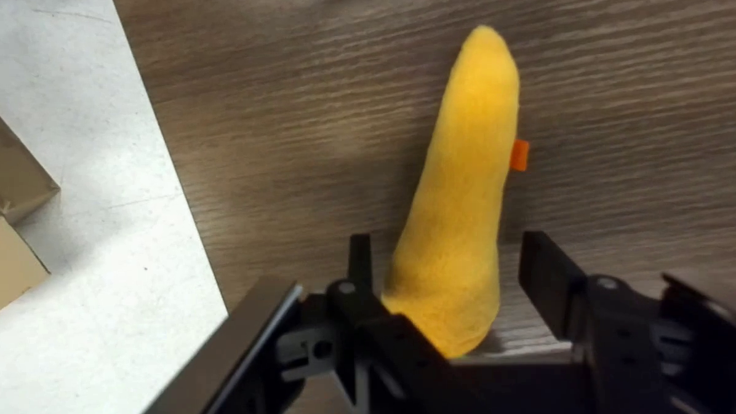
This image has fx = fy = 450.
Ranking the spot at (729, 141) and the spot at (589, 298) by distance from the camera, which comes out farther? The spot at (729, 141).
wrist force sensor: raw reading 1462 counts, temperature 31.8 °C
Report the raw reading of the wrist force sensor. The wrist force sensor's raw reading is 1462 counts.
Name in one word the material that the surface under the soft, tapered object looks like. Wood
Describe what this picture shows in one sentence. A soft, yellow-orange tapered object with a small orange tag lies on a brown wood-grain surface between black gripper fingers, with a whitish surface and bits of cardboard at the left.
Pick the nearer of the carrot at (463, 189) and the spot at (576, 192). The carrot at (463, 189).
Give me the range from the camera to the spot at (199, 99). Don't use digits. One hundred seventy-five millimetres.
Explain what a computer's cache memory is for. Cache memory keeps frequently used data close to the processor so that it can be reached faster than from main memory.
